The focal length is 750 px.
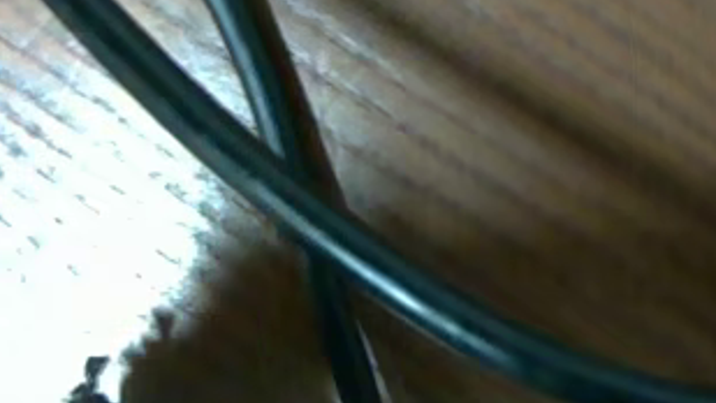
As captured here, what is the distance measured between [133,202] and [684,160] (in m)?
0.069

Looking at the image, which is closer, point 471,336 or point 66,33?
point 471,336

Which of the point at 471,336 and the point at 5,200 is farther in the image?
the point at 5,200

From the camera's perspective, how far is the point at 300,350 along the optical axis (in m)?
0.099

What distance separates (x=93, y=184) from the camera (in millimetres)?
99

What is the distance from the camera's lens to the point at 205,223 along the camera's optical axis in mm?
98

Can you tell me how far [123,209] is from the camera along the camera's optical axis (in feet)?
0.326

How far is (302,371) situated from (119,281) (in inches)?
1.02

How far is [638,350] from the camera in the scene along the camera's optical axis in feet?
0.304

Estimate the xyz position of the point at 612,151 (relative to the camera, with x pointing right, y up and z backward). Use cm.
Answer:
(3.1, 0.6, -8.8)

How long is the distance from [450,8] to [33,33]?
5.0cm

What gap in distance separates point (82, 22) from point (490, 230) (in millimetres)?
52

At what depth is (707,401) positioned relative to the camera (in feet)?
0.238

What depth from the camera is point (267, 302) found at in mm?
99

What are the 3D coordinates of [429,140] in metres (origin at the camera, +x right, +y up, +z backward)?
(0.009, 0.008, -0.092)

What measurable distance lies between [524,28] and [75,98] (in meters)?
0.055

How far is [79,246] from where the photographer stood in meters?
0.101

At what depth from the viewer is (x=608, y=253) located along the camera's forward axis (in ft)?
0.298

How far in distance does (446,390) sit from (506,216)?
0.024m

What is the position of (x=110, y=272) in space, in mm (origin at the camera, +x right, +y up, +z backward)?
(-31, -9, -101)
